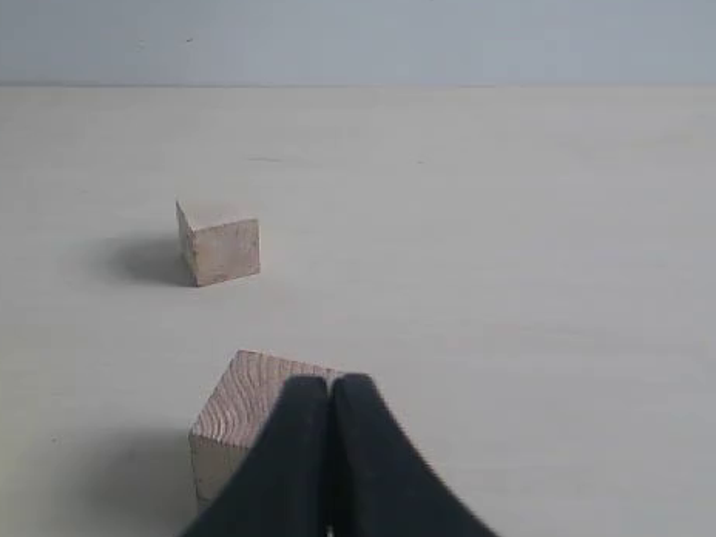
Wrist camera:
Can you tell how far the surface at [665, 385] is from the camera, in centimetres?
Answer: 38.5cm
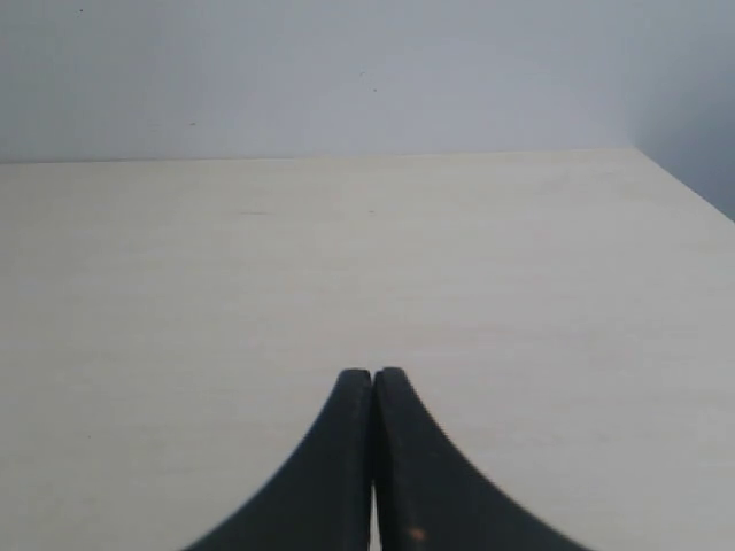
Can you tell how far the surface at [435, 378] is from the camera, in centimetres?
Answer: 37.2cm
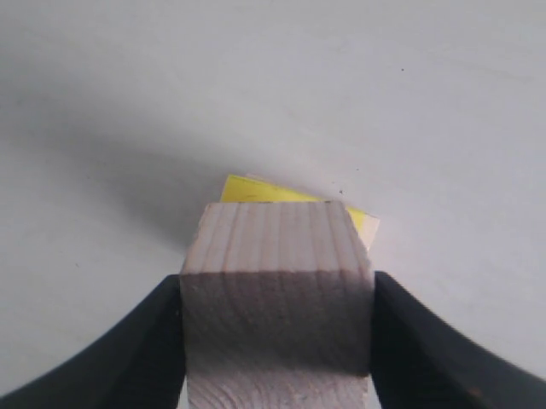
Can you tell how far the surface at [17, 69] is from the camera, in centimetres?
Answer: 35.5cm
